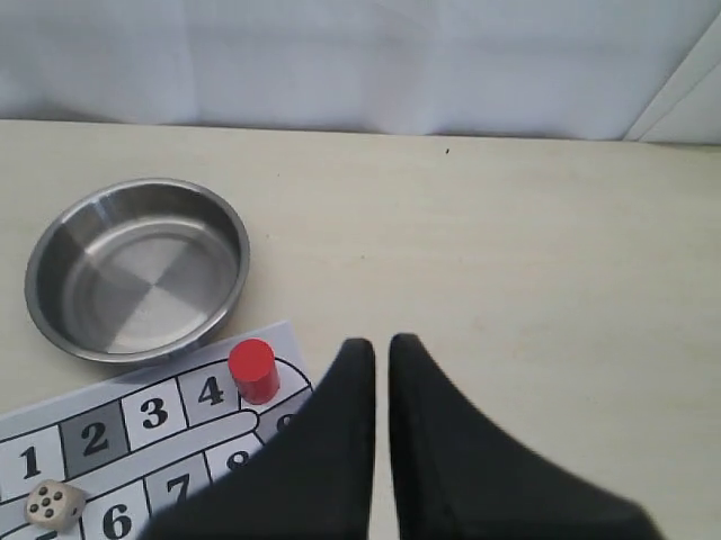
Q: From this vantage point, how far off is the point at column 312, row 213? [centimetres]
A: 56.1 cm.
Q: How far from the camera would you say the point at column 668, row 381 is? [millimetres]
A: 480 mm.
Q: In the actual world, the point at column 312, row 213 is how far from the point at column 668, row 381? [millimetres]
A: 355 mm.
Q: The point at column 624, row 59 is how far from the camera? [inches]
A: 21.4 in.
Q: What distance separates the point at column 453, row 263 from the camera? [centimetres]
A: 53.4 cm.
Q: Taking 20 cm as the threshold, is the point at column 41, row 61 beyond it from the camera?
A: Yes.
